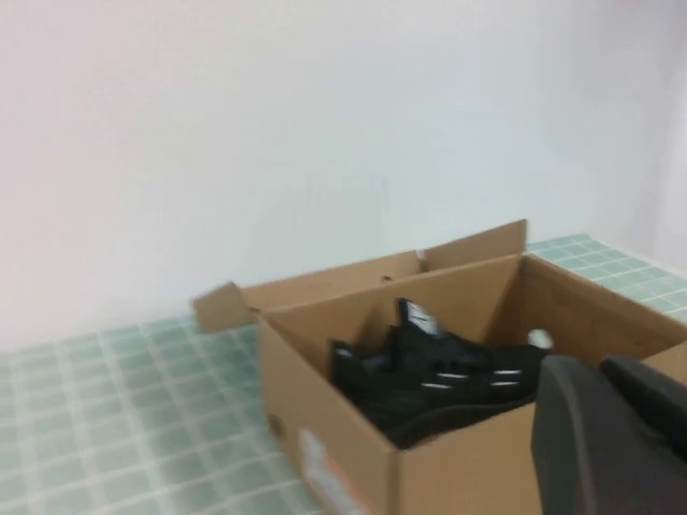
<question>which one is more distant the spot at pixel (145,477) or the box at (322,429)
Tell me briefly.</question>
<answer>That would be the spot at pixel (145,477).</answer>
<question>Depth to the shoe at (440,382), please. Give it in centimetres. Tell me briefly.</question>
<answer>That's 56.4 cm.</answer>
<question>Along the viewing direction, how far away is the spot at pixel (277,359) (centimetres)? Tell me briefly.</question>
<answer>The depth is 53.3 cm.</answer>
